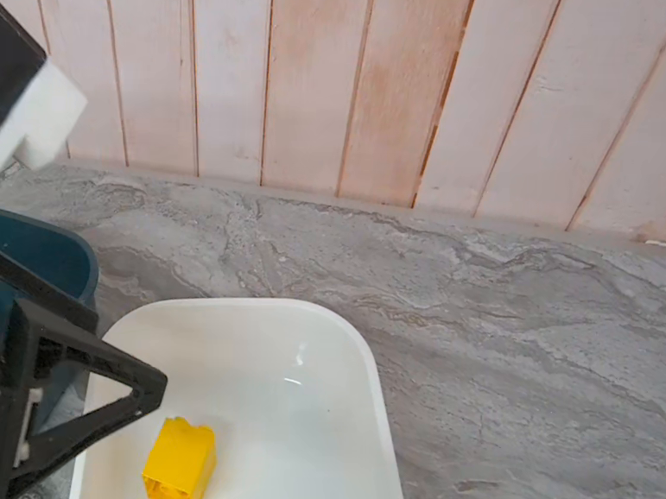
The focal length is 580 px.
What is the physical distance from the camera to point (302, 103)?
532 millimetres

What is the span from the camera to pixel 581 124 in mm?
521

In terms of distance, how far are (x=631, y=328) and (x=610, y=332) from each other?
0.014 metres

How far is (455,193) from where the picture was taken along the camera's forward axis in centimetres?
56.7

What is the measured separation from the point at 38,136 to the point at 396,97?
0.381 metres

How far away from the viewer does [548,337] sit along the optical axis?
18.36 inches

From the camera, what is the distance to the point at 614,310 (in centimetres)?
49.0

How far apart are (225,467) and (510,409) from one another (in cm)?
18.6

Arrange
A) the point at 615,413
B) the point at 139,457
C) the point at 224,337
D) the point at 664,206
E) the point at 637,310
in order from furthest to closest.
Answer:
the point at 664,206 > the point at 637,310 > the point at 615,413 > the point at 224,337 > the point at 139,457

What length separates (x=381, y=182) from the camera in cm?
56.9

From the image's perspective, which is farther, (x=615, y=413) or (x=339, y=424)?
(x=615, y=413)

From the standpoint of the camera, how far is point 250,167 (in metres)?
0.574

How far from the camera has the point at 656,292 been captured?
507mm

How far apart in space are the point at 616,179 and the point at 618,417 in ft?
0.623

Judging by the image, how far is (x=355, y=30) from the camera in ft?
1.620

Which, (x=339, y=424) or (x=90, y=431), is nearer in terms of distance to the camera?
(x=90, y=431)

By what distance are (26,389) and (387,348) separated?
309mm

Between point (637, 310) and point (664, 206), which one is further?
point (664, 206)

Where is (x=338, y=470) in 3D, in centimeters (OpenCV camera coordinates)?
(0.2, 12.7, 36.2)

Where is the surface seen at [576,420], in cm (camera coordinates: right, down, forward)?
(14.2, 10.3, 42.2)

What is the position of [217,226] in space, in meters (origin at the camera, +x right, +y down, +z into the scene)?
(-0.102, -0.019, 0.507)

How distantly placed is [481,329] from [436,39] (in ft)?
0.661

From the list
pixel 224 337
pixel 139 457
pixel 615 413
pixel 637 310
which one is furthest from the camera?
pixel 637 310
